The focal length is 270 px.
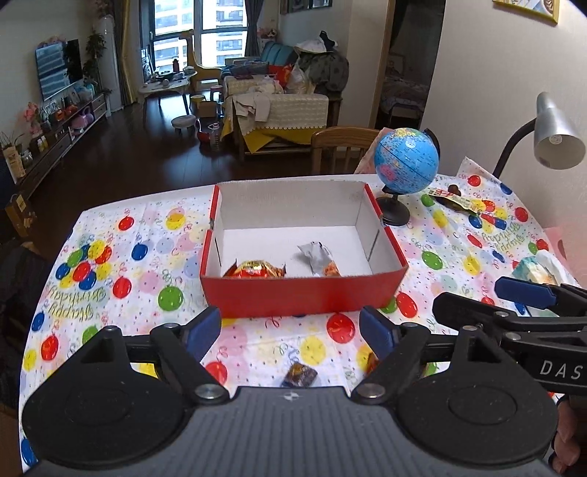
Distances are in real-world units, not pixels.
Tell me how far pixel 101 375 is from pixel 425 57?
16.936 feet

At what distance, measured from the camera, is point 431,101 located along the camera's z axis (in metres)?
1.049

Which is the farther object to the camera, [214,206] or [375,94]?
[375,94]

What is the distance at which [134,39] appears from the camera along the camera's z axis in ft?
10.051

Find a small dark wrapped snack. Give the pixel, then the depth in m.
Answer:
(299,375), 0.326 m

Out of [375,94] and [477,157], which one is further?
[375,94]

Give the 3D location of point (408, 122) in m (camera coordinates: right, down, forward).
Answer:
(1.578, -1.623, 3.179)

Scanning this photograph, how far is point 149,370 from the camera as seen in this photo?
316mm

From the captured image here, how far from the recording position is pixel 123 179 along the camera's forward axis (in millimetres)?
2051

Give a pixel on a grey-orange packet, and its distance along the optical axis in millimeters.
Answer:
(320,259), 460 millimeters

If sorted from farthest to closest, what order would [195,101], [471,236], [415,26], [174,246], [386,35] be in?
1. [415,26]
2. [195,101]
3. [386,35]
4. [471,236]
5. [174,246]

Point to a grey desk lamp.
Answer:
(554, 136)

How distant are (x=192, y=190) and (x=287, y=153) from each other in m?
1.811

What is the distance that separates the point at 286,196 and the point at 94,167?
2.708 meters

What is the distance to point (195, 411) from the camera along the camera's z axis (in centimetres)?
5.1

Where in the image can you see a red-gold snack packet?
(255, 270)

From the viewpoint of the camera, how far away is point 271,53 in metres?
3.131

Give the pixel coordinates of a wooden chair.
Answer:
(343, 147)

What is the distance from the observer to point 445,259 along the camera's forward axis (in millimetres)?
520

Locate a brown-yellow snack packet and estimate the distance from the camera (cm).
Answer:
(455, 198), 64.1 cm

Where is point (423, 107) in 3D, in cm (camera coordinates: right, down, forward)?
(173.4, -178.2, 295.7)

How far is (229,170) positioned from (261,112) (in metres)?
0.577

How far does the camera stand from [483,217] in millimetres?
614
